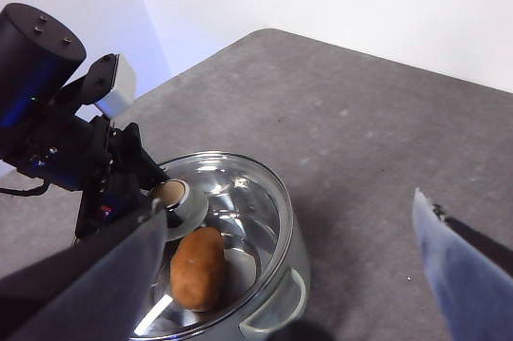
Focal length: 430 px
the shiny inner bowl located at (249, 203) L/R of the jaws: left
jaw alignment to the potato located at (199, 260) (centimetres; count left and up as positive): (9.9, -22.7)
forward end effector travel left to the shiny inner bowl located at (249, 203) (centimetres): 35.5
TCP approach distance the potato located at (199, 260) (centimetres): 26.3
